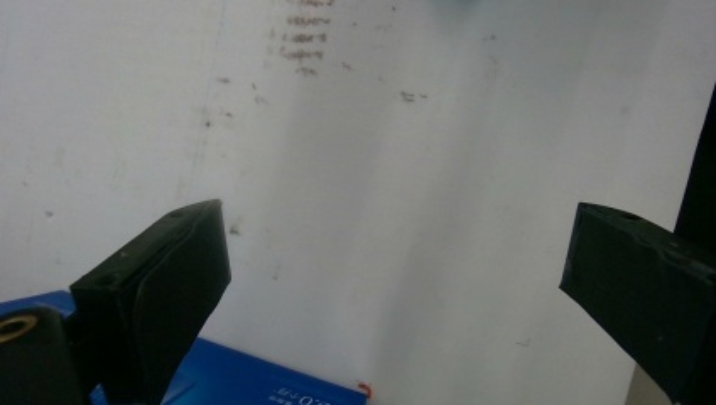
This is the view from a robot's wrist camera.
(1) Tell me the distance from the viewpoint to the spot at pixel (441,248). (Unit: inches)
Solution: 9
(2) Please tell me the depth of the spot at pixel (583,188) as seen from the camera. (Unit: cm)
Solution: 21
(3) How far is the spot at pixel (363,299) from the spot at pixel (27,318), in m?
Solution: 0.19
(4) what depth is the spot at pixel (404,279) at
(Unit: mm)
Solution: 230
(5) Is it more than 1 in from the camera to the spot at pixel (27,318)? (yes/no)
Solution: yes
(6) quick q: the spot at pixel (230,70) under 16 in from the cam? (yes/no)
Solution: yes
